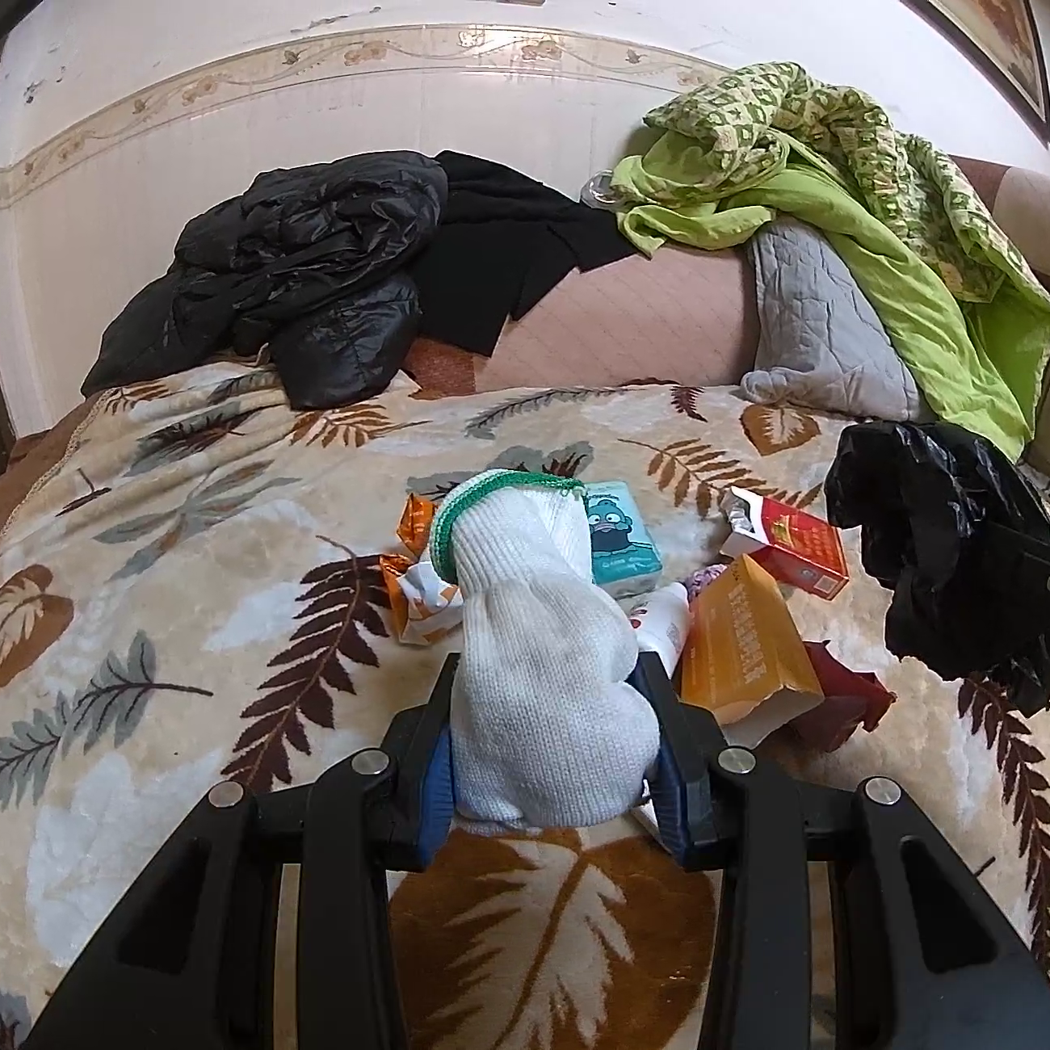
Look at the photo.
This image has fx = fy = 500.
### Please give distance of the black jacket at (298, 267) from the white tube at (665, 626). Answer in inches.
~20.6in

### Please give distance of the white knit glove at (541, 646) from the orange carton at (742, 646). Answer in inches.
~5.0in

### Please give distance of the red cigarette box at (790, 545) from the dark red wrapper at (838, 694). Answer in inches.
~5.3in

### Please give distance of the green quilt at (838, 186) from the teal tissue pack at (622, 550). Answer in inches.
~30.1in

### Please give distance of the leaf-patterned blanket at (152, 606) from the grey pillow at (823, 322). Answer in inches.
~28.1in

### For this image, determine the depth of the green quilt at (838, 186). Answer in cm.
Its depth is about 55.2cm.

